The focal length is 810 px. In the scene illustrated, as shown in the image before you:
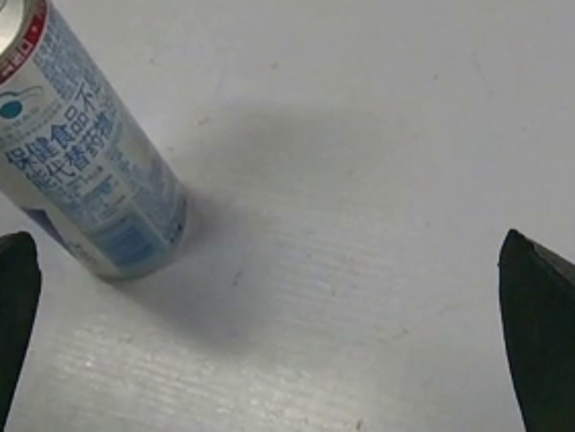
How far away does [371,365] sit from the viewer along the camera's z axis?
294 millimetres

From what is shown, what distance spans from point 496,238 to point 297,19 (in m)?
0.143

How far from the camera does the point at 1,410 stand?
0.443ft

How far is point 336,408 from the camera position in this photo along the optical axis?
0.953 feet

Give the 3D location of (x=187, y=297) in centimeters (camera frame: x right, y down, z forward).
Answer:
(-4.0, 3.2, 32.3)

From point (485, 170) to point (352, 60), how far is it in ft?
0.265

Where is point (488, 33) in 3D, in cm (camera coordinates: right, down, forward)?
(8.7, -7.9, 34.6)

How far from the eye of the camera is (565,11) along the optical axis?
1.122 feet

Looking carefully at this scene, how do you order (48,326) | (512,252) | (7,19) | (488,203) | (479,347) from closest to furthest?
(512,252) → (7,19) → (479,347) → (488,203) → (48,326)

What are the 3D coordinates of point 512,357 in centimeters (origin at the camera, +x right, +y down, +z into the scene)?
(3.9, 2.4, 14.1)

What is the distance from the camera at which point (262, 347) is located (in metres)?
0.307

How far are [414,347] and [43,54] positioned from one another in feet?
0.530

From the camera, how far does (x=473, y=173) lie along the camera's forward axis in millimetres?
318

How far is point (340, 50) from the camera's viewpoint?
36.1 cm

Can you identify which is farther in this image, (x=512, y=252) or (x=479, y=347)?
(x=479, y=347)

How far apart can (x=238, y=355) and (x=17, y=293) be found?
17.4 cm

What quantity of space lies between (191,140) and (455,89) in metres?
0.117

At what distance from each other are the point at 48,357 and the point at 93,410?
0.031m

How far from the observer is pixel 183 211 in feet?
1.099

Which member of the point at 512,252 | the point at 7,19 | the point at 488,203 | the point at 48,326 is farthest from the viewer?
the point at 48,326

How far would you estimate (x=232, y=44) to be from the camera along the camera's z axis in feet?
1.237

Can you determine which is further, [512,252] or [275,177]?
[275,177]

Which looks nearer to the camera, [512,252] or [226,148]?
[512,252]
